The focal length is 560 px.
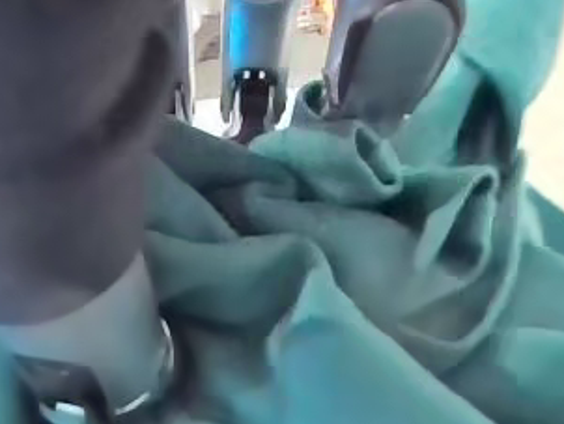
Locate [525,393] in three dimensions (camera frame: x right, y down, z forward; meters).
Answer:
(0.039, 0.029, 0.102)

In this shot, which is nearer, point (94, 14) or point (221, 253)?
point (94, 14)

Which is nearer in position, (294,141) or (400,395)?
(400,395)

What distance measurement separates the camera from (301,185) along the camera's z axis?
0.346 feet

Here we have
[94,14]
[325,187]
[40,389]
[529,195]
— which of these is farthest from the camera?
[529,195]

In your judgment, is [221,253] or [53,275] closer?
[53,275]

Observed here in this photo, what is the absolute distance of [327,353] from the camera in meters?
0.087

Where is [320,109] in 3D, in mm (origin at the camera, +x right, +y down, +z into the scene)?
(7, -21, 113)

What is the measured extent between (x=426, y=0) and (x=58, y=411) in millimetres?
87

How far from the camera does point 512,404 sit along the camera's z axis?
0.101 m

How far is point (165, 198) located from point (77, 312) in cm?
2.9

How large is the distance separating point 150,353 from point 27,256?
0.028 metres

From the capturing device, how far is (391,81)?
0.354ft

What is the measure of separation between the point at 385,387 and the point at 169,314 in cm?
3.4

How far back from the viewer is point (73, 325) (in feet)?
0.249

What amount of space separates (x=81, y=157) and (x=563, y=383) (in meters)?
0.086

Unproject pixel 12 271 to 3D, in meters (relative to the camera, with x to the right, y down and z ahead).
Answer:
(-0.033, 0.007, 0.067)

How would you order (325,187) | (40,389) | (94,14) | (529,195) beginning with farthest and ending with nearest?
(529,195)
(325,187)
(40,389)
(94,14)

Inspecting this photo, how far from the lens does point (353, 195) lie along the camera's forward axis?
10.5 cm

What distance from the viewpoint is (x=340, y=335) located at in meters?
0.088

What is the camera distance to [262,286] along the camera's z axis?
0.094 m

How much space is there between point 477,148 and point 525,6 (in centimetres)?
3.9

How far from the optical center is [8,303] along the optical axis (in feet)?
0.229
